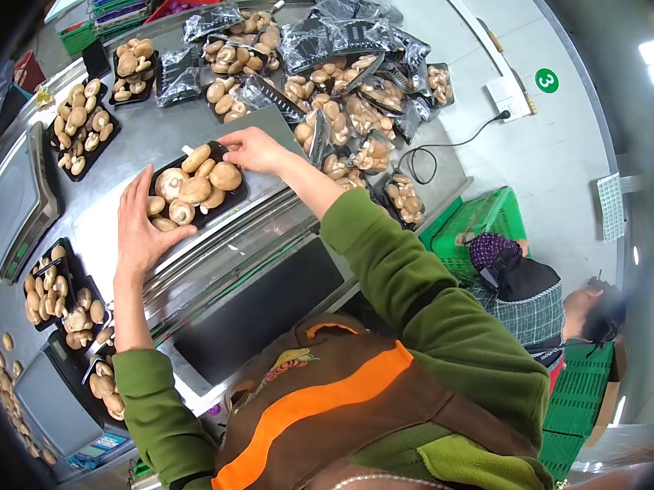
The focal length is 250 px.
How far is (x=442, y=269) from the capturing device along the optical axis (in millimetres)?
304

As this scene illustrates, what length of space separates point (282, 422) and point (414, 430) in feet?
0.346

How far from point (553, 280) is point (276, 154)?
68.0 cm

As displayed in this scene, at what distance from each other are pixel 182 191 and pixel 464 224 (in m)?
0.951

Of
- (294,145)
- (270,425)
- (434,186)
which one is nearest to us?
(270,425)

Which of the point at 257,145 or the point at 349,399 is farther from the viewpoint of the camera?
the point at 257,145

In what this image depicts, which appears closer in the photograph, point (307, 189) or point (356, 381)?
point (356, 381)

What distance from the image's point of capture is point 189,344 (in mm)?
417

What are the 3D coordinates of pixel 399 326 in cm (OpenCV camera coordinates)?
(9.1, 10.5, 29.8)

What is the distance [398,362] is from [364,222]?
0.192m

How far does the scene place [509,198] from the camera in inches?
34.36

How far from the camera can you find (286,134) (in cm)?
47.6

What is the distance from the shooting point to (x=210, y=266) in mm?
403

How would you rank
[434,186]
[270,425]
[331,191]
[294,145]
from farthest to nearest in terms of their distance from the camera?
[434,186] → [294,145] → [331,191] → [270,425]

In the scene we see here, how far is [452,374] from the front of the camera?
0.559ft

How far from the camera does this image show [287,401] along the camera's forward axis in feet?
0.638

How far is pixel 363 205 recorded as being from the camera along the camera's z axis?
334 millimetres

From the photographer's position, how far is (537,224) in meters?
0.882

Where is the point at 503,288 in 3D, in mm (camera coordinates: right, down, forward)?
(479, 125, 555)

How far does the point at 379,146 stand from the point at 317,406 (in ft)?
2.089

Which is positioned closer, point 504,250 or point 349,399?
point 349,399

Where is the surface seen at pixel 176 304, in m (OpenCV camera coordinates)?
(-0.258, 0.101, 0.363)

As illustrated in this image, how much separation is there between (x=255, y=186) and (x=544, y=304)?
2.302 feet
